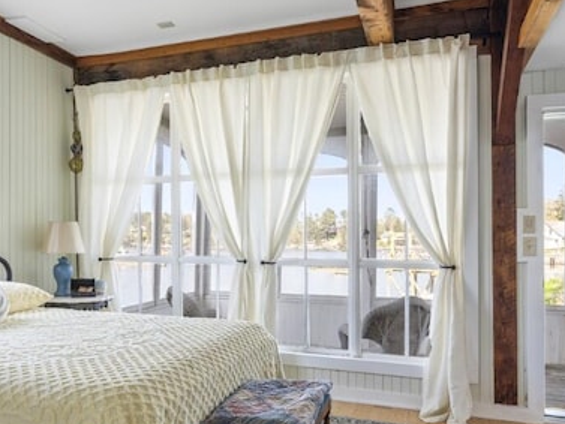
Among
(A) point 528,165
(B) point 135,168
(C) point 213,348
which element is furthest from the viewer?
(B) point 135,168

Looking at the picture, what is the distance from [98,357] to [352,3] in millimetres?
2741

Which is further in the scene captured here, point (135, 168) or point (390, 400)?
point (135, 168)

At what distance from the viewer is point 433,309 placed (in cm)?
328

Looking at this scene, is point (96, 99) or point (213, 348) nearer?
point (213, 348)

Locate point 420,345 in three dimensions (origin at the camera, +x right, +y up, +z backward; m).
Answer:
(0.97, -0.95, -3.49)

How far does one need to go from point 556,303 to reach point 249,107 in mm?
3722

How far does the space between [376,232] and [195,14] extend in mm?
2012

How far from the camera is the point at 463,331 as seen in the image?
3217mm

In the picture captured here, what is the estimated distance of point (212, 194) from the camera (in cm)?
378

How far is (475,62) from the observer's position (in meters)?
3.33

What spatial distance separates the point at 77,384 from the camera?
1.50 meters

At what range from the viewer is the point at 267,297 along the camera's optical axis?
3.60 meters

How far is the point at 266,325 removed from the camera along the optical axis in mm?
3583

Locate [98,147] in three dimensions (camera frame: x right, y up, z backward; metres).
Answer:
(-1.56, 0.54, -4.13)

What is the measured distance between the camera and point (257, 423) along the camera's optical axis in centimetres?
175

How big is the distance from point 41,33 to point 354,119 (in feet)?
8.05

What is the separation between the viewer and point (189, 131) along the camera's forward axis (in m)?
3.83

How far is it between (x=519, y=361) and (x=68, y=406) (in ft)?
9.47

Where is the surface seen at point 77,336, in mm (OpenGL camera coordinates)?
(-947, -574, -2200)

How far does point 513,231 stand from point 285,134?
5.49 ft

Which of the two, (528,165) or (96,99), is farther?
(96,99)

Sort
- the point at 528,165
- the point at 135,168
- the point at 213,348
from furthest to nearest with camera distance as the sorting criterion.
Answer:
the point at 135,168 > the point at 528,165 > the point at 213,348
